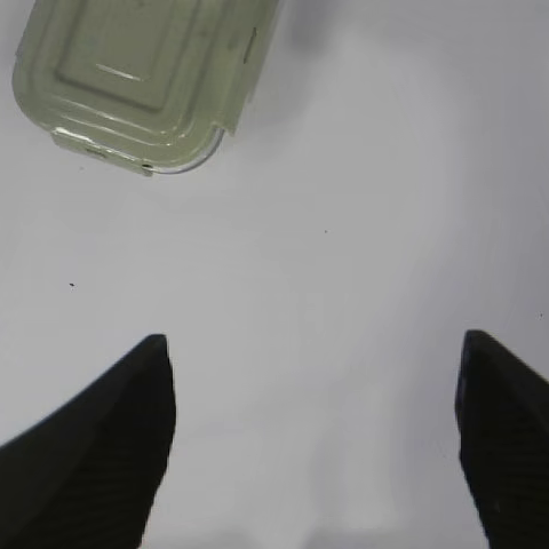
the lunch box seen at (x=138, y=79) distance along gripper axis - 6.8 in
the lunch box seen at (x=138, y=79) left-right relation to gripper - Left
